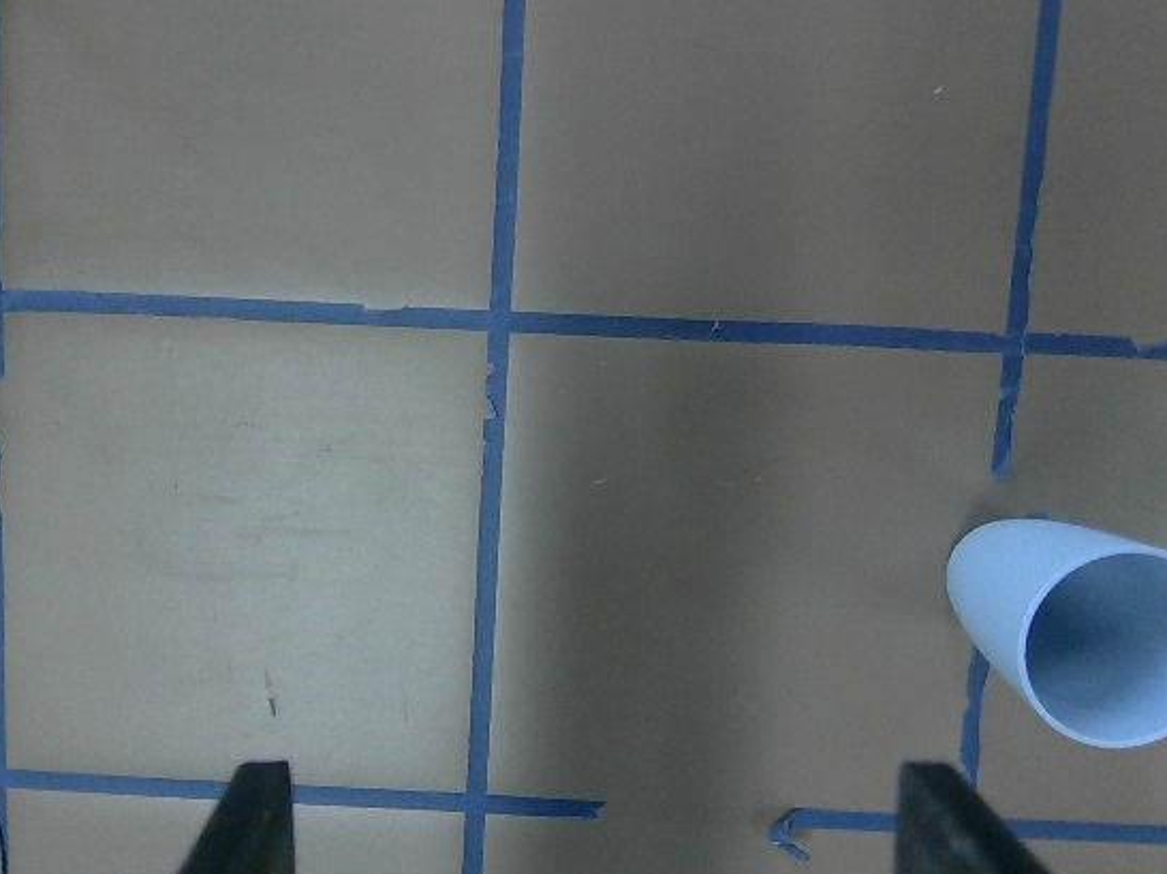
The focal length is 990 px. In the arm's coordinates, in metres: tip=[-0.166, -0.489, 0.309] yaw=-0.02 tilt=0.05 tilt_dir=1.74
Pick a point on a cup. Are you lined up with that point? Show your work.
Cup: at (1076, 610)
Where the gripper would land: (547, 506)
Error right in the picture ≈ 0.242 m
Error up in the picture ≈ -0.050 m
Picture right, in the arm's axes = (cos(yaw), sin(yaw)) = (cos(-0.02), sin(-0.02)) = (1.000, -0.020)
Picture up, in the arm's axes = (-sin(yaw), cos(yaw)) = (0.020, 1.000)
Move = error right × picture right + error up × picture up = 0.242 × (1.000, -0.020) + (-0.050) × (0.020, 1.000) = (0.241, -0.055) m
Target = tip + move = (-0.166, -0.489) + (0.241, -0.055) = (0.075, -0.544) m
Distance to move = √(0.241² + (-0.055)²) = 0.247 m
Lined up (within 0.02 m)? 0.247 ≥ 0.02, so no
